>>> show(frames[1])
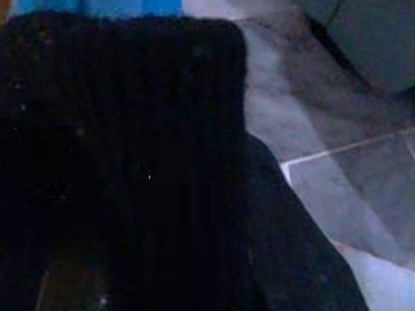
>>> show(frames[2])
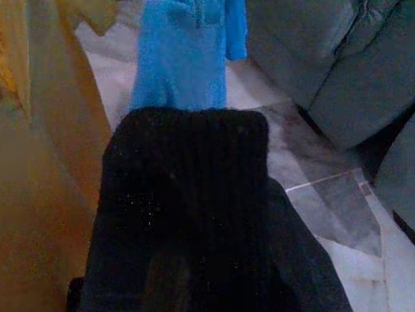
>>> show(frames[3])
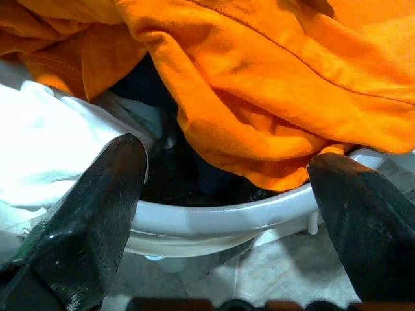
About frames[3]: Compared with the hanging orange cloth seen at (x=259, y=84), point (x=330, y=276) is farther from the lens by 50.1 cm.
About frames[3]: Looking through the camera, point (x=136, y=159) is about 9.8 cm away.
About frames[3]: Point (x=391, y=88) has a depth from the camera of 15.1 cm.
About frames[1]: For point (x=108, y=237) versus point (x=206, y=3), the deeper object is point (x=206, y=3).
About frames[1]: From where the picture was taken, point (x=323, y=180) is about 88.4 cm away.
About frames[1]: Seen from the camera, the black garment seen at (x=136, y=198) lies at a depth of 5.8 cm.
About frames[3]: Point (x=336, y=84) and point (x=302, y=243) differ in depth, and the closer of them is point (x=336, y=84).
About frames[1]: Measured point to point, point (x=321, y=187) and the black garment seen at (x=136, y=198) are 84.2 cm apart.
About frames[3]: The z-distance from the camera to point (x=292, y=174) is 15.5 cm.
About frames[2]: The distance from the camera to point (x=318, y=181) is 88.4 cm.
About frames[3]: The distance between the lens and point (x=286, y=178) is 15.6 cm.
